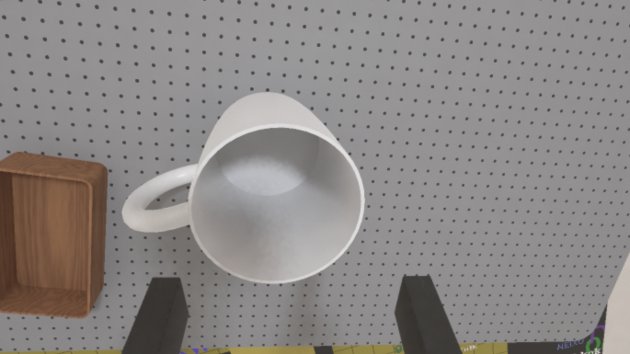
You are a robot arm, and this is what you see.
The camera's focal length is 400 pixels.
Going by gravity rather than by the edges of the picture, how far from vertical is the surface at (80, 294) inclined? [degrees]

2°

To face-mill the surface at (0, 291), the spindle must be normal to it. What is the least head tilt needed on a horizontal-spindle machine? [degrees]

0°

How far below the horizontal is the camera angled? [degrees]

66°

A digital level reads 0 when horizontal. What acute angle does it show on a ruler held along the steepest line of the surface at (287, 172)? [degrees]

0°

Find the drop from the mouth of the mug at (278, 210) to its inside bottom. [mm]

86mm

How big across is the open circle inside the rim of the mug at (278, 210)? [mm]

70mm

